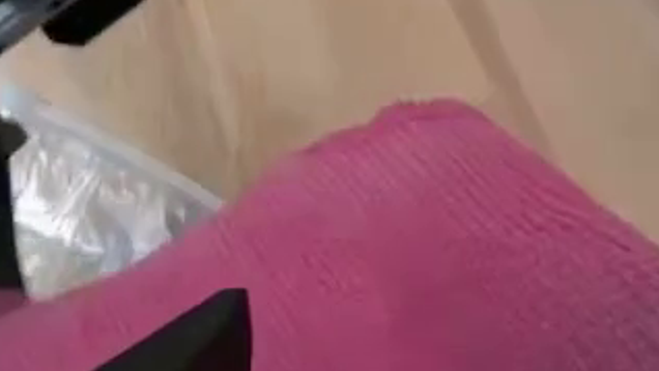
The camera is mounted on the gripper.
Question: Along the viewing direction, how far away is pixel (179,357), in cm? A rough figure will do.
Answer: Around 8 centimetres

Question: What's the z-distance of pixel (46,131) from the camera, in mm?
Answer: Around 307 millimetres

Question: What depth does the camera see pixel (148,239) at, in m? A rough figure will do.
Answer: Around 0.26 metres

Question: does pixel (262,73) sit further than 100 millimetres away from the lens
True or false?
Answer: True

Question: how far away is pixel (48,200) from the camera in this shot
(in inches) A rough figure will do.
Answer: Around 11 inches

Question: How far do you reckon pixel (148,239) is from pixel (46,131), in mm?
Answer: Around 88 millimetres

